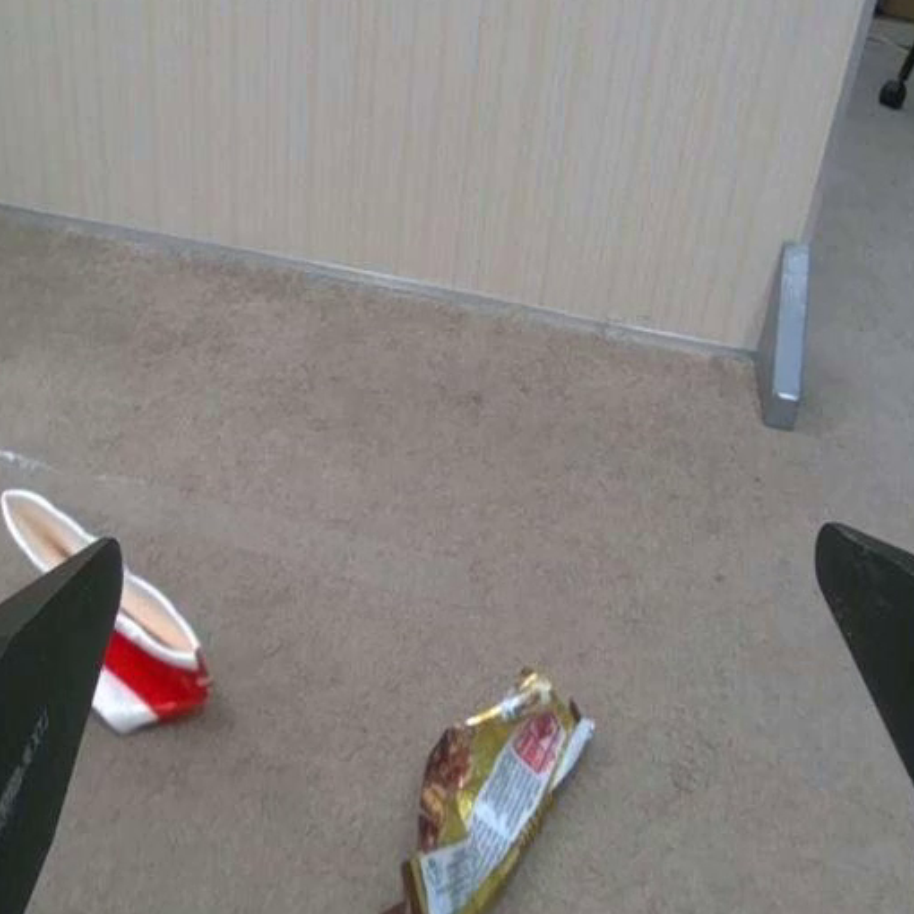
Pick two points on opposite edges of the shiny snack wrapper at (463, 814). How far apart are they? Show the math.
Real size ≈ 6.9 cm
Opposite edges: (420, 788), (524, 851)
Apparent size = sqrt((524 - 420)^2 + (851 - 788)^2) = 122 px
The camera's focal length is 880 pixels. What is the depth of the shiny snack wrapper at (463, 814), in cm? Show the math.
Distance from the camera = focal length * real size / apparent size = 880 * 6.9 / 122 = 49.8 cm
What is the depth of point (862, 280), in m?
1.282
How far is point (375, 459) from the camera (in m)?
0.826
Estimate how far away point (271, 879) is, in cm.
50.9
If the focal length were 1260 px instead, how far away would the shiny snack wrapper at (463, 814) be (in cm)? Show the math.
Distance from the camera = focal length * real size / apparent size = 1260 * 6.9 / 122 = 71.3 cm
